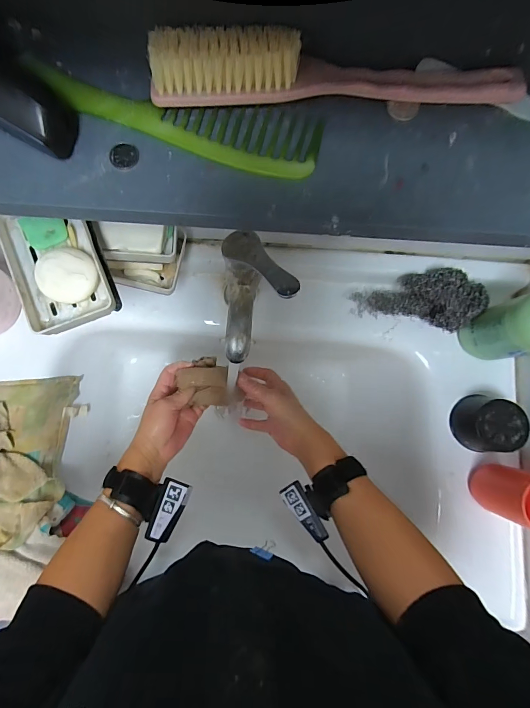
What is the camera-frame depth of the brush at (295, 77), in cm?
21.3
